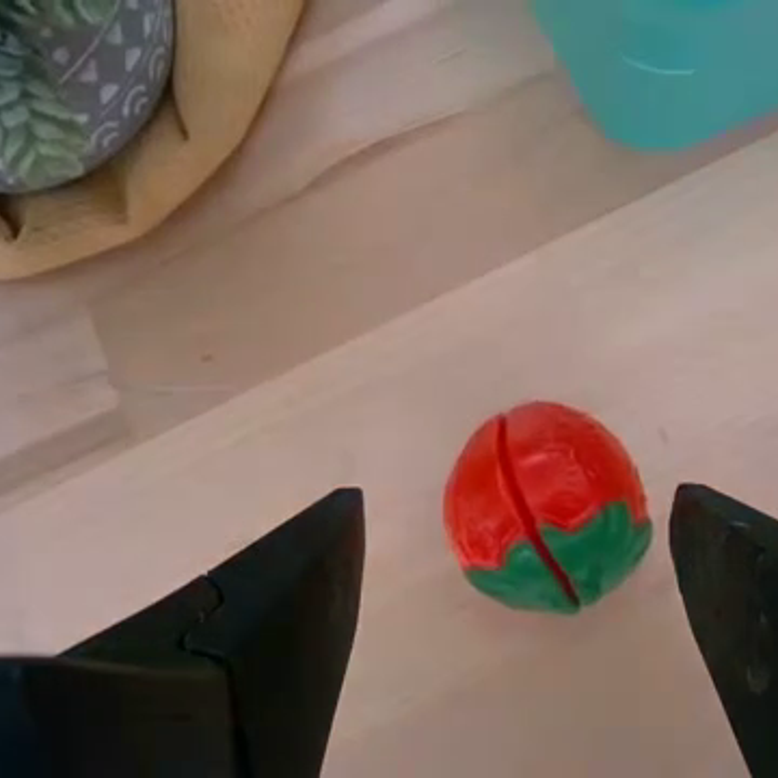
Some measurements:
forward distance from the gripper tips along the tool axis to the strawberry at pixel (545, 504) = 3 centimetres
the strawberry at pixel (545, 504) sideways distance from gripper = 1 centimetre right
